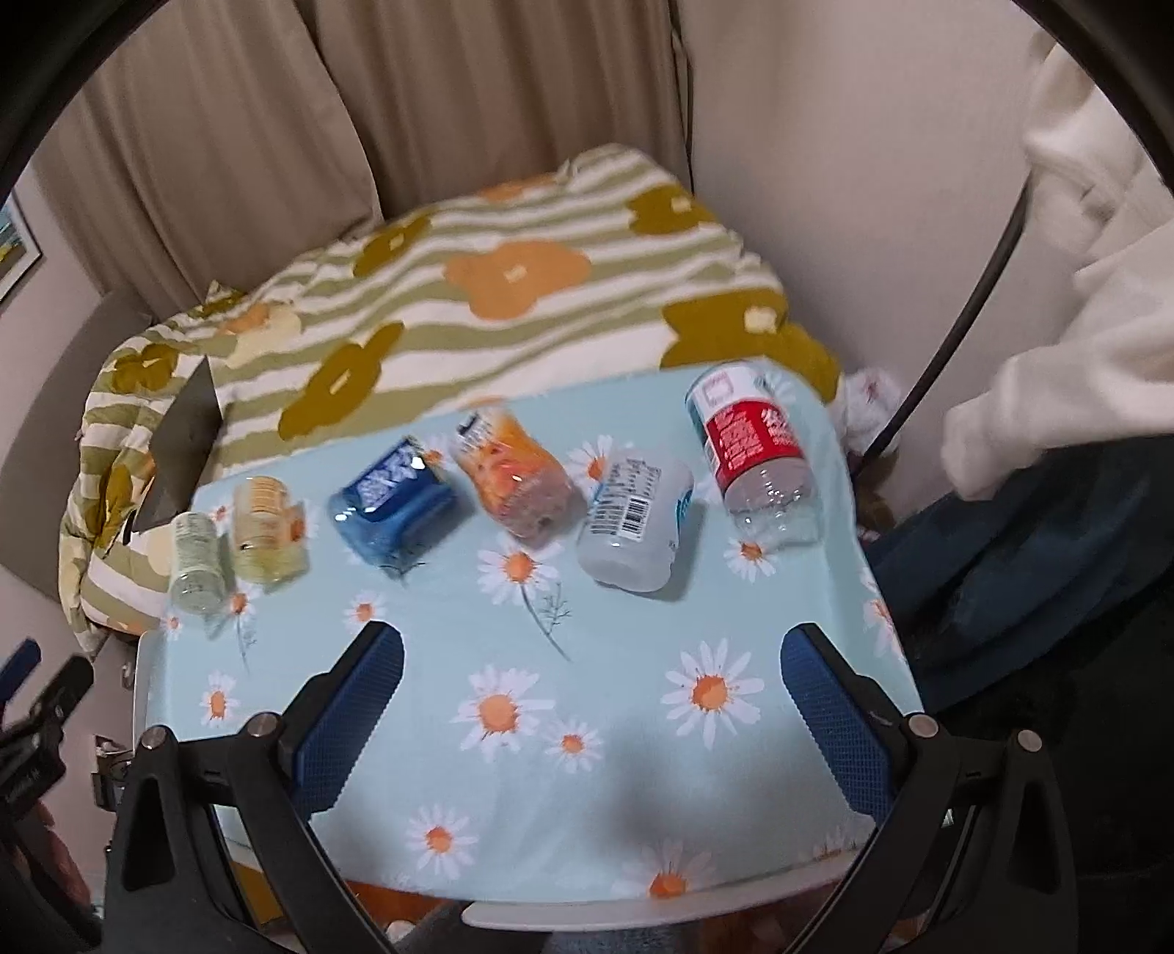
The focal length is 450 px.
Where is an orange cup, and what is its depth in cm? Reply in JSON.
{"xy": [514, 474], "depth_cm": 28.2}
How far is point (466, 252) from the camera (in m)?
0.85
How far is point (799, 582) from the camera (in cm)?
28.0
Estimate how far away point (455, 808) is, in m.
0.23
